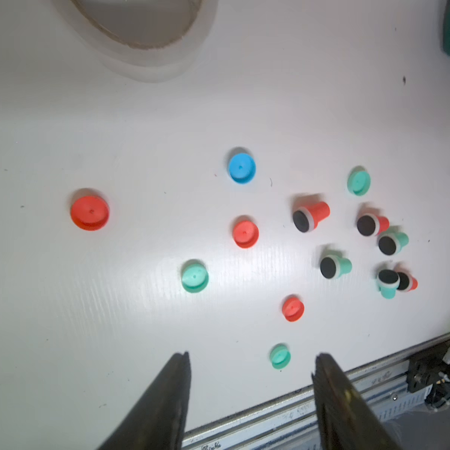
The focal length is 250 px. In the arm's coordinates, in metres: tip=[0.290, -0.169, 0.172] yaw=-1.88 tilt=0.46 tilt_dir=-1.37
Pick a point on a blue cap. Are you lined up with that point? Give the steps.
Blue cap: at (242, 166)
Where the gripper would land: (187, 241)
Error right in the picture ≈ 0.054 m
Error up in the picture ≈ 0.064 m
Picture right, in the arm's axes = (cos(yaw), sin(yaw)) = (cos(-1.88), sin(-1.88)) = (-0.304, -0.953)
Picture up, in the arm's axes = (-sin(yaw), cos(yaw)) = (0.953, -0.304)
Move = error right × picture right + error up × picture up = 0.054 × (-0.304, -0.953) + 0.064 × (0.953, -0.304) = (0.045, -0.071) m
New position = tip + move = (0.290, -0.169) + (0.045, -0.071) = (0.335, -0.240) m
Length of the move = √(0.045² + (-0.071)²) = 0.084 m
Lined up (within 0.02 m)? 0.084 ≥ 0.02, so no
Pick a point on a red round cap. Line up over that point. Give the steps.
Red round cap: at (90, 208)
Where the gripper would land: (187, 241)
Error right in the picture ≈ -0.073 m
Error up in the picture ≈ 0.035 m
Picture right, in the arm's axes = (cos(yaw), sin(yaw)) = (cos(-1.88), sin(-1.88)) = (-0.304, -0.953)
Picture up, in the arm's axes = (-sin(yaw), cos(yaw)) = (0.953, -0.304)
Move = error right × picture right + error up × picture up = -0.073 × (-0.304, -0.953) + 0.035 × (0.953, -0.304) = (0.056, 0.059) m
New position = tip + move = (0.290, -0.169) + (0.056, 0.059) = (0.346, -0.110) m
Length of the move = √(0.056² + 0.059²) = 0.081 m
Lined up before moving (within 0.02 m)? 0.081 ≥ 0.02, so no
